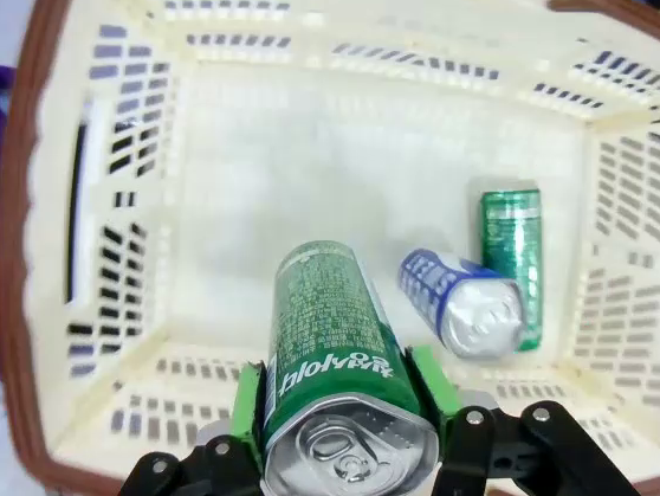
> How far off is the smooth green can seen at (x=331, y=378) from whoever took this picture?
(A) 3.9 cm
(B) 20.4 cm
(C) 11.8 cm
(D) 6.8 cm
C
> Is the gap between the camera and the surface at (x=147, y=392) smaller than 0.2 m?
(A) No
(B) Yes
A
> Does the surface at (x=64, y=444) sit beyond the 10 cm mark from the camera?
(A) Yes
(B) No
A
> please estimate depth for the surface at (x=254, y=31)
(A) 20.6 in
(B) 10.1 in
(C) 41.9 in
B
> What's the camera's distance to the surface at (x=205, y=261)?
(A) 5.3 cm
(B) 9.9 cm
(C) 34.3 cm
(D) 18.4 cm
C
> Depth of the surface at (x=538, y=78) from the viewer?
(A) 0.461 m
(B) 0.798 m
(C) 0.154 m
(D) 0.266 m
D
